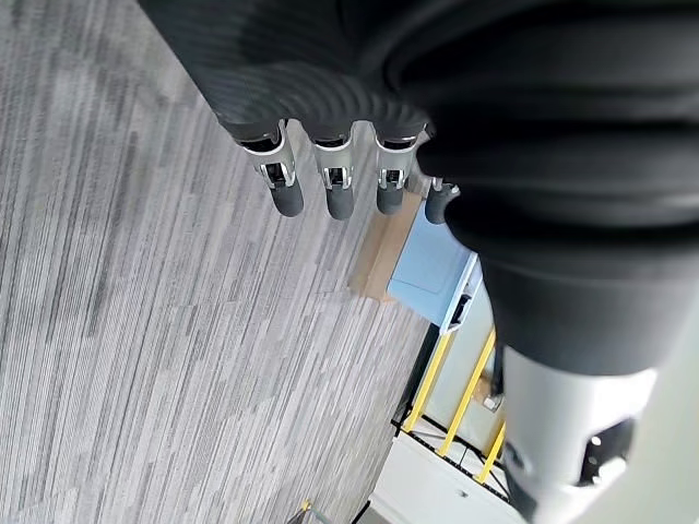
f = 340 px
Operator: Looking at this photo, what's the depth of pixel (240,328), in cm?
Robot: about 87 cm
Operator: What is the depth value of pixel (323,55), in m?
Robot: about 0.07 m
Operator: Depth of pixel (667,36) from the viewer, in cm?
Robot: about 4 cm
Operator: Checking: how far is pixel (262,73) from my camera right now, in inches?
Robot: about 3 in
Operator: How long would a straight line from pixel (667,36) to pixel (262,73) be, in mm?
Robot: about 68 mm
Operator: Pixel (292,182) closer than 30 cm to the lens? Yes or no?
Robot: yes
